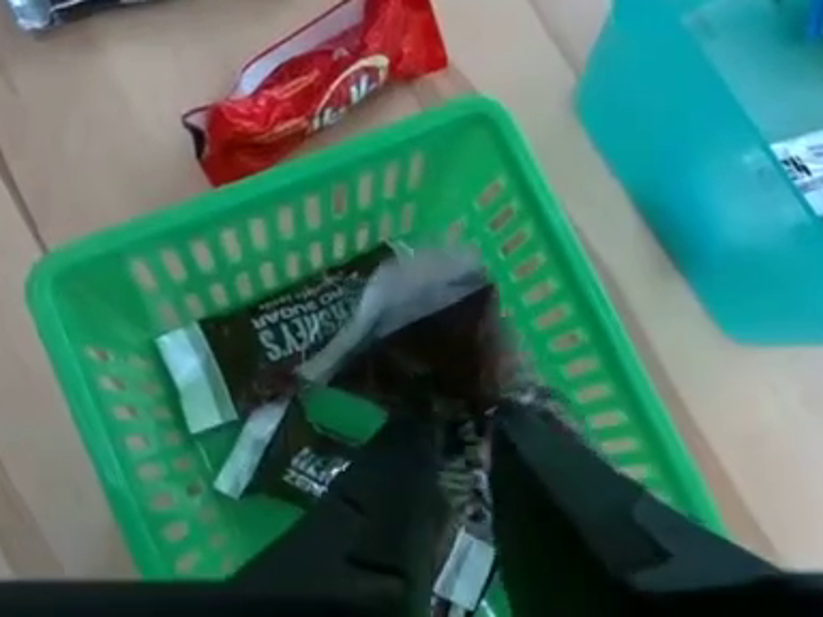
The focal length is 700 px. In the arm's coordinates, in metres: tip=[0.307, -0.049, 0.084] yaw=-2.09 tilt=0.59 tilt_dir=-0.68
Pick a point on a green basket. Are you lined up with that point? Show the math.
Green basket: pixel (136, 281)
Going straight down, the gripper lands at: (413, 458)
Offset right in the picture ≈ -0.068 m
Offset up in the picture ≈ 0.037 m
Picture right, in the arm's axes = (cos(yaw), sin(yaw)) = (cos(-2.09), sin(-2.09)) = (-0.496, -0.868)
Picture up, in the arm's axes = (-sin(yaw), cos(yaw)) = (0.868, -0.496)
Move = offset right × picture right + offset up × picture up = -0.068 × (-0.496, -0.868) + 0.037 × (0.868, -0.496) = (0.066, 0.041) m
New position = tip + move = (0.307, -0.049) + (0.066, 0.041) = (0.373, -0.008) m
Length of the move = √(0.066² + 0.041²) = 0.078 m
Lined up (within 0.02 m)? 0.078 ≥ 0.02, so no
